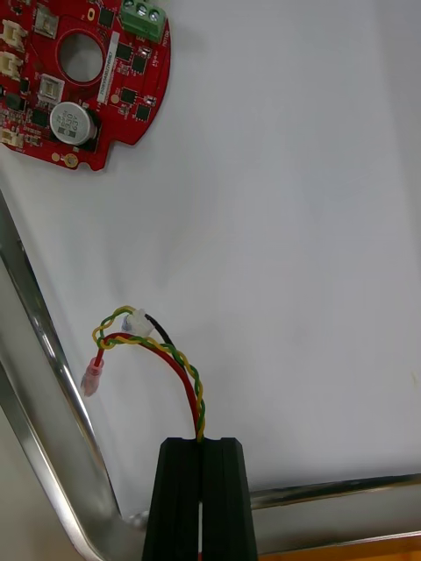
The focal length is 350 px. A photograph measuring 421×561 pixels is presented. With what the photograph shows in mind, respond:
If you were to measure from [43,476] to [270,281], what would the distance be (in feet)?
0.50

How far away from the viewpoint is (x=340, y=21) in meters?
0.14

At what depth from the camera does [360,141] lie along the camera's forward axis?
0.15m

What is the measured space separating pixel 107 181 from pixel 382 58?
0.13m

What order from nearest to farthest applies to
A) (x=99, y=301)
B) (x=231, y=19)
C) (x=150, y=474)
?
(x=231, y=19) < (x=99, y=301) < (x=150, y=474)

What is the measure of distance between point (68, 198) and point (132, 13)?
8.2cm

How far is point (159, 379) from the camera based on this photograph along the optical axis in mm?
187

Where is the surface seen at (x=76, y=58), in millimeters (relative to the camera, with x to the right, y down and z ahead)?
(-54, -95, 147)

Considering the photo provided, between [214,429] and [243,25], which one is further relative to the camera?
[214,429]

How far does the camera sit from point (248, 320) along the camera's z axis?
6.83 inches

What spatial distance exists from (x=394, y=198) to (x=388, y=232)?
0.050ft

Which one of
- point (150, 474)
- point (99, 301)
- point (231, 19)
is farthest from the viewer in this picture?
point (150, 474)

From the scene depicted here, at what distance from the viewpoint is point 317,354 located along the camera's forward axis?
0.17m

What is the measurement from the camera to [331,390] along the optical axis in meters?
0.18

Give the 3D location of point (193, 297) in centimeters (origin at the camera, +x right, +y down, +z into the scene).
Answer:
(-0.5, 0.9, 17.4)

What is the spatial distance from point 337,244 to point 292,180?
1.44 inches

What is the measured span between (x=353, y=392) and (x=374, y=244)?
0.250 ft

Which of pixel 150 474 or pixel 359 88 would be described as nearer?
pixel 359 88

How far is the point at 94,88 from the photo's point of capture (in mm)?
149

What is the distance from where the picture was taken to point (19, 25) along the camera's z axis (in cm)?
13.6

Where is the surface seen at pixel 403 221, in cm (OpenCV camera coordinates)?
(9.0, -2.7, 15.5)

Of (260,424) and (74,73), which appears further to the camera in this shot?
(260,424)

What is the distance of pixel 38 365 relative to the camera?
17.7cm
